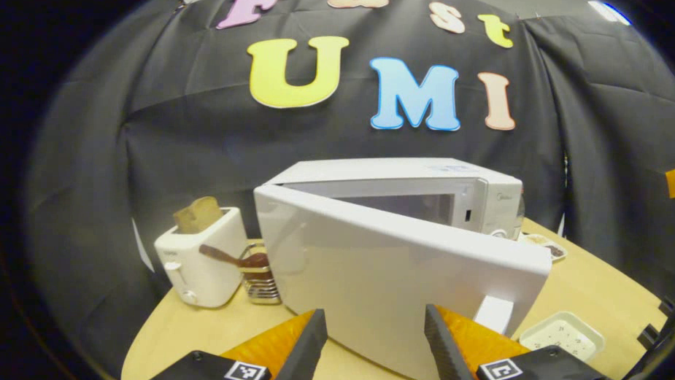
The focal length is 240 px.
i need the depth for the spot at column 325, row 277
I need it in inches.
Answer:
Seen from the camera, the spot at column 325, row 277 lies at a depth of 9.5 inches.
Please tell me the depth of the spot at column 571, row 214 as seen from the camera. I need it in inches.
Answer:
In camera coordinates, the spot at column 571, row 214 has a depth of 26.0 inches.
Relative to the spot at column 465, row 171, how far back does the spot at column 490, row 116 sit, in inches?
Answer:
Relative to the spot at column 465, row 171, the spot at column 490, row 116 is further back by 15.7 inches.
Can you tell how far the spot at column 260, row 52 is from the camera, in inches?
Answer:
The spot at column 260, row 52 sits 24.1 inches from the camera.
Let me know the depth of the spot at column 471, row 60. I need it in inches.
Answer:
In camera coordinates, the spot at column 471, row 60 has a depth of 28.0 inches.
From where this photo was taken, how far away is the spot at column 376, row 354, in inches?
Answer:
The camera's distance to the spot at column 376, row 354 comes out to 8.7 inches.
